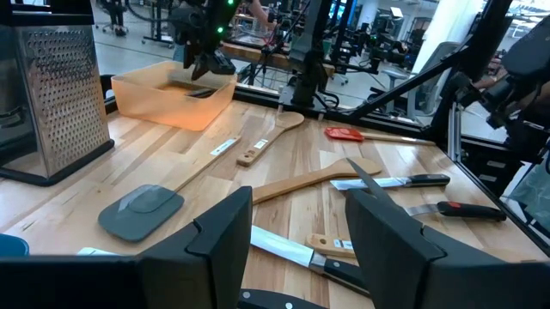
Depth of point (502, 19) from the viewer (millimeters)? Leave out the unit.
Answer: 596
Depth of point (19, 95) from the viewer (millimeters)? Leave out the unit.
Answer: 291
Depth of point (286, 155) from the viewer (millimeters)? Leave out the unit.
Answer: 519
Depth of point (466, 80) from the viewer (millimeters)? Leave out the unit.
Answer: 640
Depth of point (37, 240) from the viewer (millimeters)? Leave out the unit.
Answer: 264
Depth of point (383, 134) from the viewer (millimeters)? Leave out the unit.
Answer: 753
